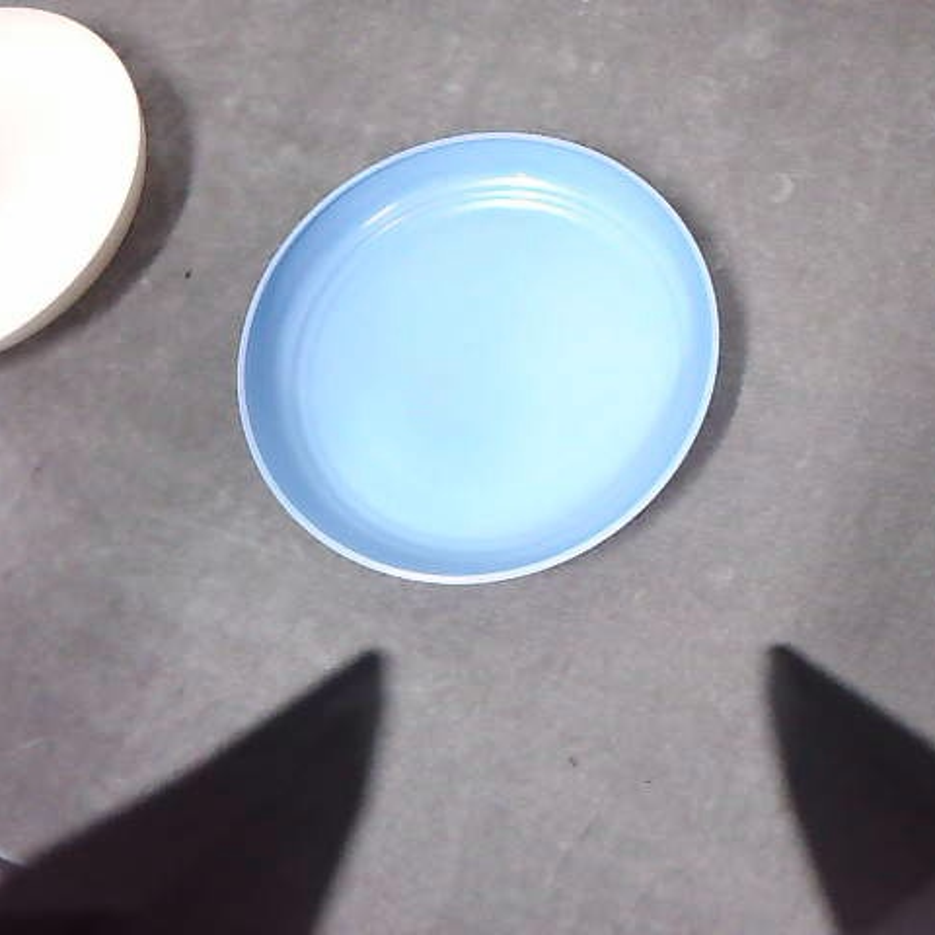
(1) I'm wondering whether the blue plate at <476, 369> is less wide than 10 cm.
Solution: no
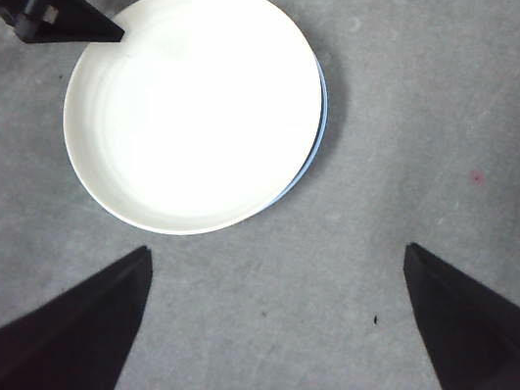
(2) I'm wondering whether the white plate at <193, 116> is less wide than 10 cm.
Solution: no
